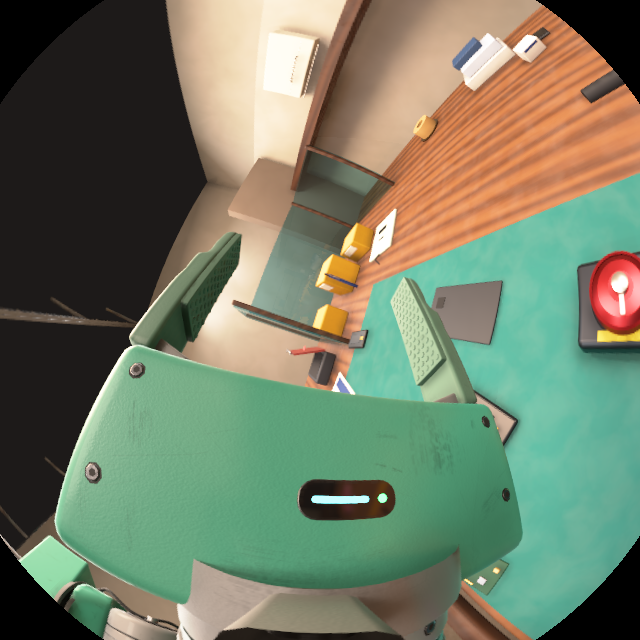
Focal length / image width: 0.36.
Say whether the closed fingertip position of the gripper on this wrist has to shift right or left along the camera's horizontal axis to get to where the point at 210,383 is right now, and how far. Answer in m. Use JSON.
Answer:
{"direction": "left", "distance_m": 0.024}

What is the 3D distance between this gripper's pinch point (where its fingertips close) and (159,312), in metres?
0.10

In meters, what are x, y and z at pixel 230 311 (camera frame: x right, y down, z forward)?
(-0.915, -0.087, 2.260)

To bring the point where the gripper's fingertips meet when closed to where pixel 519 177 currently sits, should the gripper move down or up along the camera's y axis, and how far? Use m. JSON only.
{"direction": "up", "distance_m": 0.215}

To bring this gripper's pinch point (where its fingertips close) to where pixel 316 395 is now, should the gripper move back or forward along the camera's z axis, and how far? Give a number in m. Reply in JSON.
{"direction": "back", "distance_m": 0.094}

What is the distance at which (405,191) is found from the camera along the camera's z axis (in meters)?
0.74

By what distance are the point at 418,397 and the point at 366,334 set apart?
0.32 m

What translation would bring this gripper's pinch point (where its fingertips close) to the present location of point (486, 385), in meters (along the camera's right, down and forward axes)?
(0.220, 0.119, 0.103)

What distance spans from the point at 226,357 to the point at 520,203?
7.963ft

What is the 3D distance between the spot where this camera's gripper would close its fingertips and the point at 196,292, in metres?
0.08

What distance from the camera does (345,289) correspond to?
98.7 centimetres

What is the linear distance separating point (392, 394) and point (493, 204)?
1.418 feet

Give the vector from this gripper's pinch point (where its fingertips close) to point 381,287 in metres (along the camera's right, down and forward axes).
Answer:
(0.190, -0.069, 0.558)

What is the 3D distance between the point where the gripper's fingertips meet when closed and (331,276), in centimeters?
80.1

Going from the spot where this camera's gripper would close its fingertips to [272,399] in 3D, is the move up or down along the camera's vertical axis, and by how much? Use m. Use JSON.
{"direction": "down", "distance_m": 0.048}

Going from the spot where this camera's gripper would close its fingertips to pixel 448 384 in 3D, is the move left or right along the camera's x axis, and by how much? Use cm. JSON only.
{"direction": "right", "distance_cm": 5.4}

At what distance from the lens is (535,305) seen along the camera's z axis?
20.1cm

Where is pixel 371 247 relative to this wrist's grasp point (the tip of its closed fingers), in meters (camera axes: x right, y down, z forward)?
(0.218, -0.276, 0.798)

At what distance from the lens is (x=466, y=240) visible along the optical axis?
1.224ft

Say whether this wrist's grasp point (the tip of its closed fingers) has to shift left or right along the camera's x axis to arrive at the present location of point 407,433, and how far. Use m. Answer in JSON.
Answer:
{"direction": "right", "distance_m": 0.019}
